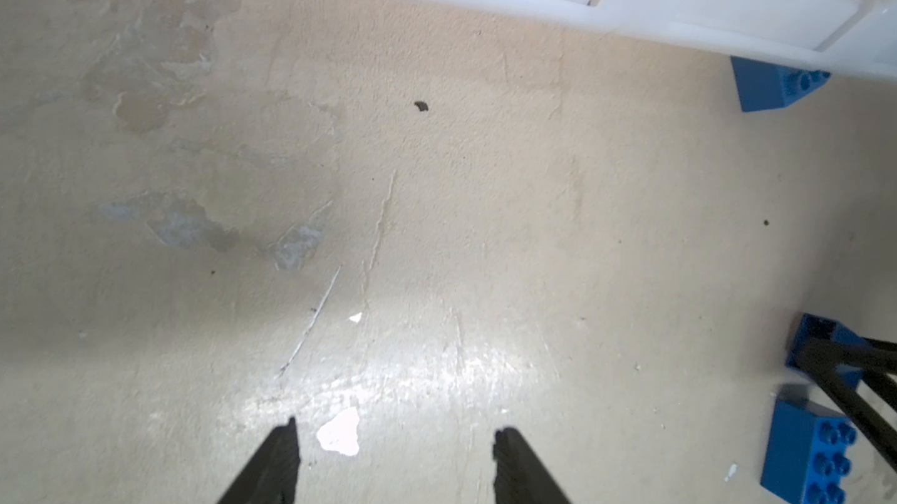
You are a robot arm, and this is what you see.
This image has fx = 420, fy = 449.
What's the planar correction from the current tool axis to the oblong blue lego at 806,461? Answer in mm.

215 mm to the right and 119 mm down

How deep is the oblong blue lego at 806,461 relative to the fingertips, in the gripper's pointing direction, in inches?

3 in

